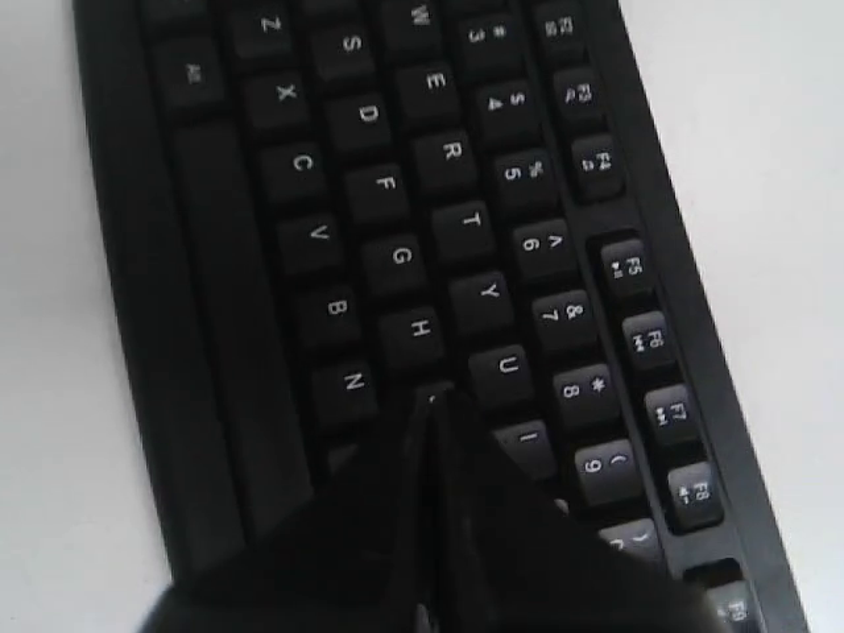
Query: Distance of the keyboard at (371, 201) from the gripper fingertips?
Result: The separation between the fingertips and the keyboard at (371, 201) measures 2.8 inches.
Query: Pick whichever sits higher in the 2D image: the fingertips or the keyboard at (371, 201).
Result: The keyboard at (371, 201) is higher in the 2D image.
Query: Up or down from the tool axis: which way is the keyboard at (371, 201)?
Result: For pointing at the keyboard at (371, 201), the required vertical shift in the end effector's frame is up.
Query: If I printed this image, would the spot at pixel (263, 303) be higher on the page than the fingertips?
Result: Yes.
